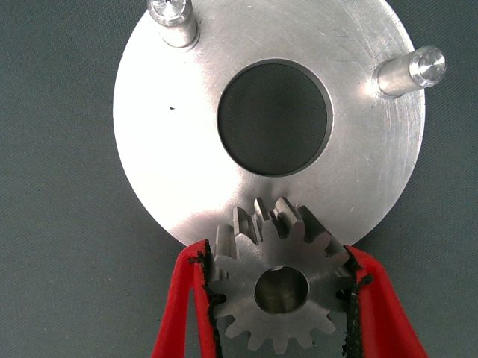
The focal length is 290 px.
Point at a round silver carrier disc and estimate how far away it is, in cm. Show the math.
Pixel: (183, 174)
Edges: (114, 122), (423, 122)
Span in the image = 423 - 114 = 309 px
Actual span ≈ 13.2 cm
Depth = focal length × actual span / span in the image = 290 × 13.2 / 309 = 12.4 cm
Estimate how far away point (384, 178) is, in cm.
12.9
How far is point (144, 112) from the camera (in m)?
0.118
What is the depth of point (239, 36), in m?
0.116
